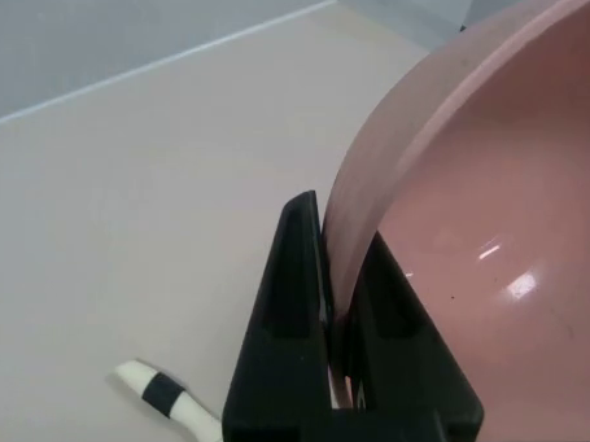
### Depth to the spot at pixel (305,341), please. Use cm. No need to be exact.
7 cm

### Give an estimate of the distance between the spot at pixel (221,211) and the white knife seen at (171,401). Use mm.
206 mm

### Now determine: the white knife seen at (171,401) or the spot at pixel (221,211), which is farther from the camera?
the spot at pixel (221,211)

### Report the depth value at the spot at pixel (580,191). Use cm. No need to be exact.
15 cm

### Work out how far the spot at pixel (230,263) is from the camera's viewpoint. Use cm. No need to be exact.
42 cm

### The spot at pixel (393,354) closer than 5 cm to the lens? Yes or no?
no

